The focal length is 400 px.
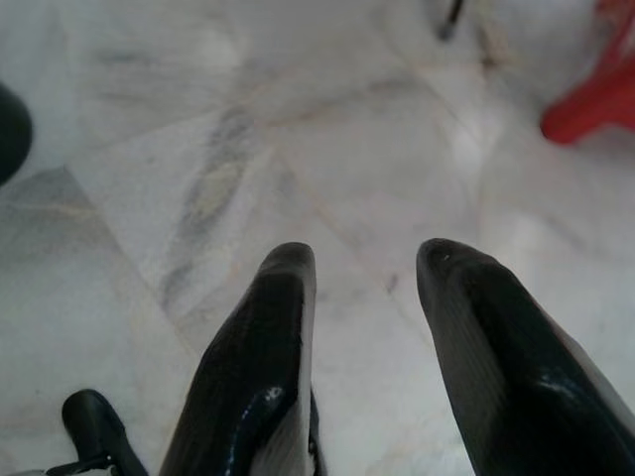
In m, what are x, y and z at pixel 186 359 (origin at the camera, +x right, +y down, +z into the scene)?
(-0.212, 0.209, 0.660)

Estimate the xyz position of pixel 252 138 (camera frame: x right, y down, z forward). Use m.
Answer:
(-0.116, -0.176, 0.746)

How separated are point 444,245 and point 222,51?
85.4 centimetres

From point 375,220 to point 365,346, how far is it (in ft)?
0.704

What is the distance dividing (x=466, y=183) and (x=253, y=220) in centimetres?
40.2

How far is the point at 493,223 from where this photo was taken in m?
0.730

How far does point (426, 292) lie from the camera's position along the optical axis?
93 mm

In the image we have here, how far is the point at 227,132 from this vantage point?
75.0 cm

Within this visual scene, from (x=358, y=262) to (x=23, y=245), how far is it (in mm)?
587

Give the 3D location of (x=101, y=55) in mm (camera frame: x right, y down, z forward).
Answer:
(-446, -373, 838)

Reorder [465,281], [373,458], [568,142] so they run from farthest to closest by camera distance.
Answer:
[568,142], [373,458], [465,281]

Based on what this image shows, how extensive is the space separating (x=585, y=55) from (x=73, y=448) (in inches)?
48.38

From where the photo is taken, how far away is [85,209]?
712 mm

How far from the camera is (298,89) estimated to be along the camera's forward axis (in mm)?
797

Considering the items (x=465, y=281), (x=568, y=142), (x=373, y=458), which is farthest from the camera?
(x=568, y=142)

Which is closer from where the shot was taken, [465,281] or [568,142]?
[465,281]

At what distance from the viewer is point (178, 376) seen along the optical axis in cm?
65.4

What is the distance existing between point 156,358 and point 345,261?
0.352 meters

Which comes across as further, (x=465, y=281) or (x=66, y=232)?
(x=66, y=232)

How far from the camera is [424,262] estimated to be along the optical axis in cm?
9.4

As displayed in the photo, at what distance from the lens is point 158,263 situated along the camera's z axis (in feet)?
2.262

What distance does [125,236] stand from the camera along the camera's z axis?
0.699 m
